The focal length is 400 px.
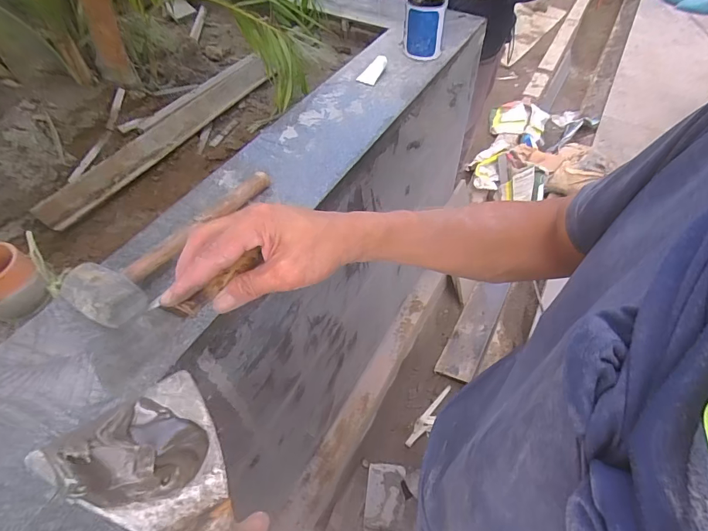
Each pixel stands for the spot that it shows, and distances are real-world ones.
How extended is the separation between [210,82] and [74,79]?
0.280 meters

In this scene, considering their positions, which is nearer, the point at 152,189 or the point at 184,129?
the point at 152,189

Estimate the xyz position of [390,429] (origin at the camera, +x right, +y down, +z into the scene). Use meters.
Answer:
(0.156, 0.677, 1.666)

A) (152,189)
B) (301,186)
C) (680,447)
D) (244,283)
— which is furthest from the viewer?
(152,189)

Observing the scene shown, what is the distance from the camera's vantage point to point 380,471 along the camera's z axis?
1.564 meters

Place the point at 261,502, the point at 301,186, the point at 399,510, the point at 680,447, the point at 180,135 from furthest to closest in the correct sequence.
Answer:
the point at 399,510 > the point at 261,502 > the point at 180,135 > the point at 301,186 > the point at 680,447

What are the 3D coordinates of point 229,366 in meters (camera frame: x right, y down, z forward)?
(-0.195, 0.161, 0.668)

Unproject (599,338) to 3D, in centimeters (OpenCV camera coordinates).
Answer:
(9.1, 2.7, 14.2)

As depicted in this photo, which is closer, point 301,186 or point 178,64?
point 301,186

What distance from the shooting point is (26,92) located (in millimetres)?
949

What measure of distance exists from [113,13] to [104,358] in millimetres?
919

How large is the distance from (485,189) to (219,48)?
1.498m

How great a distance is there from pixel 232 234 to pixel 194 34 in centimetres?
137.1

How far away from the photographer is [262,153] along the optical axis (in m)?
0.786

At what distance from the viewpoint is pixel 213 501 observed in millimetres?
224

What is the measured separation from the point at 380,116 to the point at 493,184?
153.3 cm

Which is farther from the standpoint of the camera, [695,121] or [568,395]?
[695,121]

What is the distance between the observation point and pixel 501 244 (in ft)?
1.258

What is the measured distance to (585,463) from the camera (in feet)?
0.461

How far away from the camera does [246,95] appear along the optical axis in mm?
1130

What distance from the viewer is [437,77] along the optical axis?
1.010 meters

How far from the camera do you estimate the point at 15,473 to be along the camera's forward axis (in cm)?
46.9

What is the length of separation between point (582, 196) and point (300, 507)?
134.4cm
